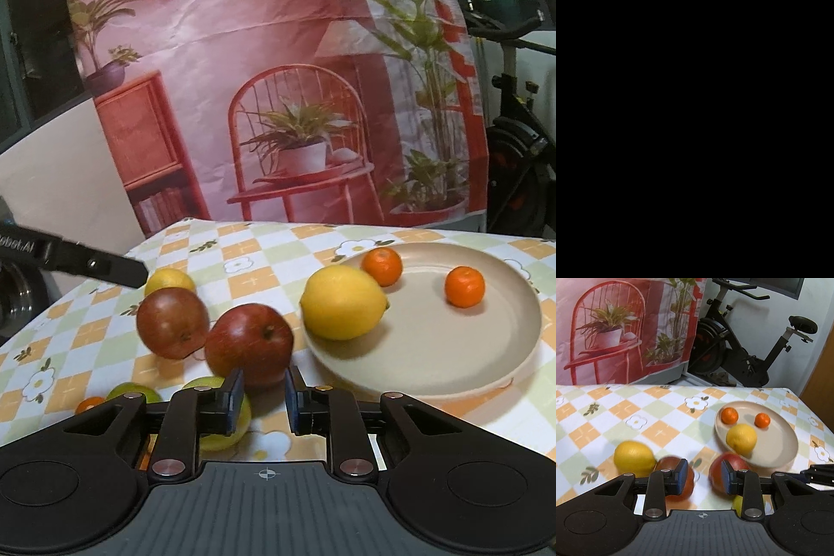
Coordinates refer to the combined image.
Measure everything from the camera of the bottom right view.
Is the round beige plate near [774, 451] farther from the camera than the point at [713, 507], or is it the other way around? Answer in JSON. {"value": "round beige plate near [774, 451]"}
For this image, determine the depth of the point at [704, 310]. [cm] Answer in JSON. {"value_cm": 119.8}
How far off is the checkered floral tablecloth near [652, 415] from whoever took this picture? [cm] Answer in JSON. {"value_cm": 36.0}
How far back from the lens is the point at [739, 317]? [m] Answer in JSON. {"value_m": 1.287}
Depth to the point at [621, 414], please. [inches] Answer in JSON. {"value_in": 13.6}
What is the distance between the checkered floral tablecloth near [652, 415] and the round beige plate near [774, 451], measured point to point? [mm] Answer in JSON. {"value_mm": 274}
